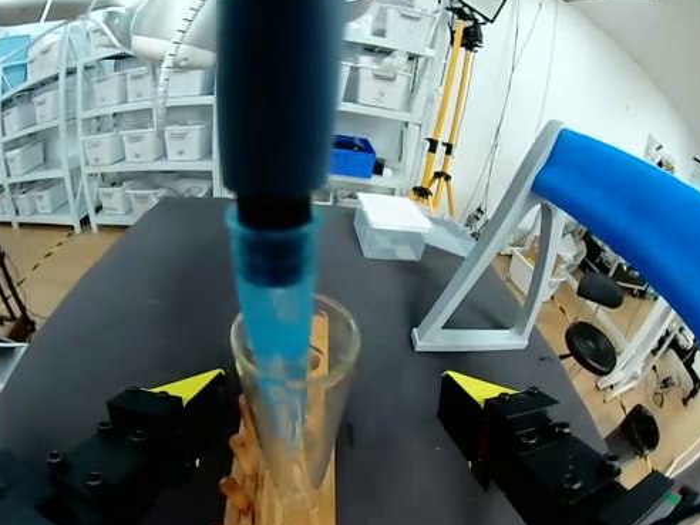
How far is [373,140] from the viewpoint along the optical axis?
6.967 ft

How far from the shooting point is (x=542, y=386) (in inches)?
11.46

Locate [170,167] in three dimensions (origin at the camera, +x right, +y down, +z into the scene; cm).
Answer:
(-113.3, -61.6, 159.2)

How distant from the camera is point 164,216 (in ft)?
1.655

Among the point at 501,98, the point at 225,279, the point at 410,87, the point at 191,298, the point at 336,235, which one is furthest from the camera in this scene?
the point at 501,98

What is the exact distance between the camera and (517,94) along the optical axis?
6.404 feet

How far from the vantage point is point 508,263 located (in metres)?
2.348

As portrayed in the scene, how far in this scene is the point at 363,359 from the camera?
305 mm

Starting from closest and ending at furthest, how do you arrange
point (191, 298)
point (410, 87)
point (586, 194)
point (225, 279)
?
point (586, 194)
point (191, 298)
point (225, 279)
point (410, 87)

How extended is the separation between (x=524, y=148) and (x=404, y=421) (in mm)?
2745

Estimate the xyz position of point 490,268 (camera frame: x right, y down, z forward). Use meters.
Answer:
(0.263, 0.009, 0.520)

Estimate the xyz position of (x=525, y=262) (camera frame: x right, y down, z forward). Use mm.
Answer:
(1269, -7, 1905)

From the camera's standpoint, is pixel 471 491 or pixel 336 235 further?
pixel 336 235

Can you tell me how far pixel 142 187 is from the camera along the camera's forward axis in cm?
171.2

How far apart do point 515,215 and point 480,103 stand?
2308 millimetres

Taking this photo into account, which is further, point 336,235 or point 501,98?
point 501,98

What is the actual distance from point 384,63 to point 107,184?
7.311ft

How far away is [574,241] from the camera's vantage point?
223.4 centimetres

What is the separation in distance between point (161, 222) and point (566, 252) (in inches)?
111.86

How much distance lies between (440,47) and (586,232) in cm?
238.7

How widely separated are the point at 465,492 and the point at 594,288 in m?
1.313

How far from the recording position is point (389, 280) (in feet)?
1.433
